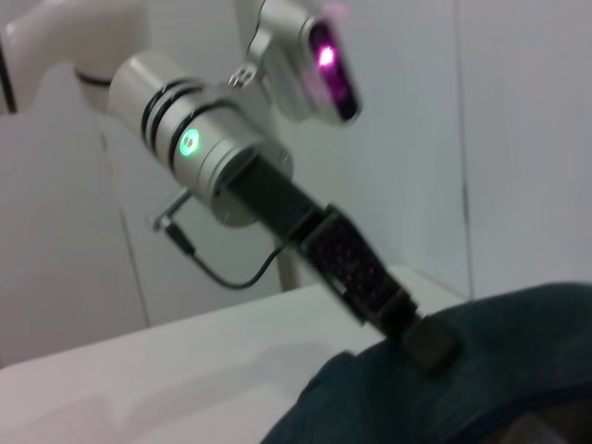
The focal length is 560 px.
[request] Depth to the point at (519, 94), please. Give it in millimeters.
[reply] About 533 millimeters.
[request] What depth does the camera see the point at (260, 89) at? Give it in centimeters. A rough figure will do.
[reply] About 36 centimeters.
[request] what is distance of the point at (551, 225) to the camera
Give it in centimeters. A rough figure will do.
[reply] About 53 centimeters.
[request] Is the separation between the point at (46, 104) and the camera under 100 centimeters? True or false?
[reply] False.
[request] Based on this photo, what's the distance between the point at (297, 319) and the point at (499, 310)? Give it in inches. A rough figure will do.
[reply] About 20 inches.
